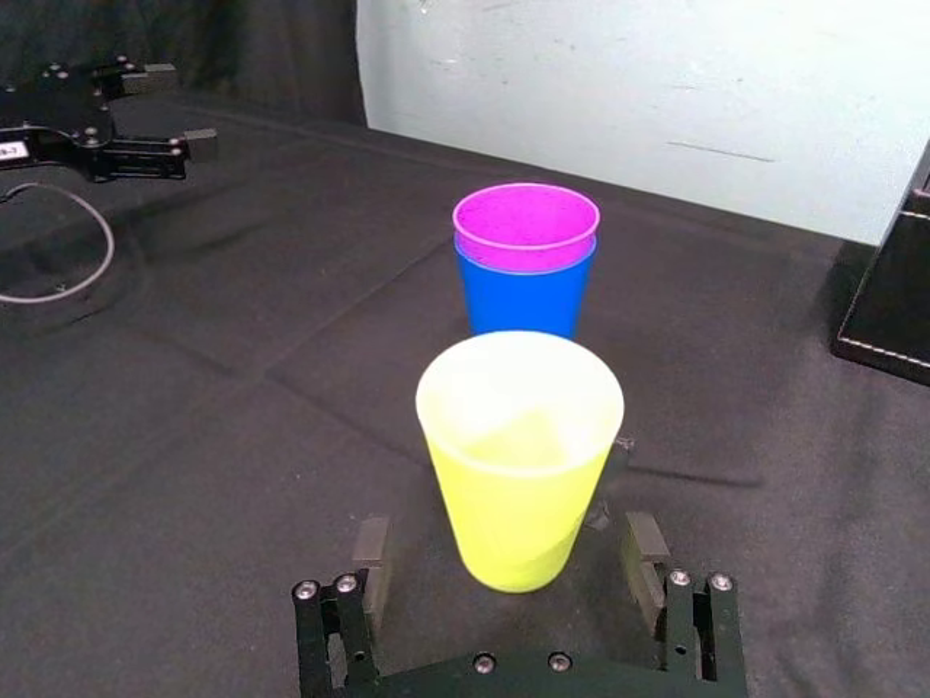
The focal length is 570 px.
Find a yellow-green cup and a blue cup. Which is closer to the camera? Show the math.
Yellow-green cup: pixel (518, 407), depth ≈ 21.5 cm
Blue cup: pixel (541, 301), depth ≈ 24.3 cm
Compare the depths: 21.5 < 24.3
Closer: yellow-green cup
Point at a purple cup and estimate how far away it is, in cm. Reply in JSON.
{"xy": [525, 226], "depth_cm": 28.3}
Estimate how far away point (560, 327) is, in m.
0.262
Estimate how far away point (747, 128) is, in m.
0.645
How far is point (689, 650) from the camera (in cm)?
13.7
